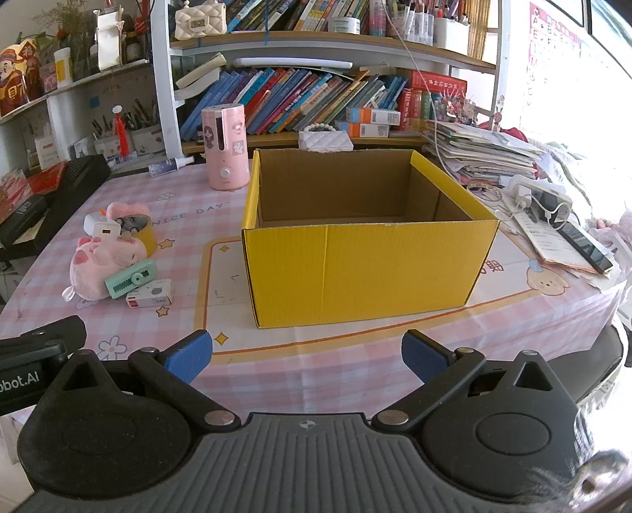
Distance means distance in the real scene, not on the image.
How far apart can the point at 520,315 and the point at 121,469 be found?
399 mm

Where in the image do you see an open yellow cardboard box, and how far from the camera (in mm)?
(355,260), 253 mm

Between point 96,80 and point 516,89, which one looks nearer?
point 96,80

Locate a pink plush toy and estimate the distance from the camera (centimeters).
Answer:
(100, 262), 28.3 centimeters

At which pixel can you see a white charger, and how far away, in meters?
(102,225), 0.321 meters

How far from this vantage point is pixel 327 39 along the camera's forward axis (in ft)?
1.919

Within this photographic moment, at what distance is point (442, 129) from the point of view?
1.994 ft

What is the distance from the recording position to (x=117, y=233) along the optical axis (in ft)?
1.129

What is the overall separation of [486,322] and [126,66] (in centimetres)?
93.1

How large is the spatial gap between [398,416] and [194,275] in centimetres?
33.9

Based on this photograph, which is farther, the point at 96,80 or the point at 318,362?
the point at 96,80

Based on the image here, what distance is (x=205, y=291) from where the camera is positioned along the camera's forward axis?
331 mm

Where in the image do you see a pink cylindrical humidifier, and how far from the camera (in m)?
(224,145), 0.491 m

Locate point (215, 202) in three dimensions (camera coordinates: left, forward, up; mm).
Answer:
(161, 511, 108)

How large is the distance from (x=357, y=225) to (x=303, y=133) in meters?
0.525

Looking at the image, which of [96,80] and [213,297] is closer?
[213,297]

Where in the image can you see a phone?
(584, 245)

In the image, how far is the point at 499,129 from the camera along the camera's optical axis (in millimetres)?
724

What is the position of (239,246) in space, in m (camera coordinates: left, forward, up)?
(0.090, 0.402, 0.022)

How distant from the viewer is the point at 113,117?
0.725m

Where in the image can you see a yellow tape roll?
(144, 233)

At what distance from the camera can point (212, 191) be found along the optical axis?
551mm

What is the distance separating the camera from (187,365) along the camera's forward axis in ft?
0.338
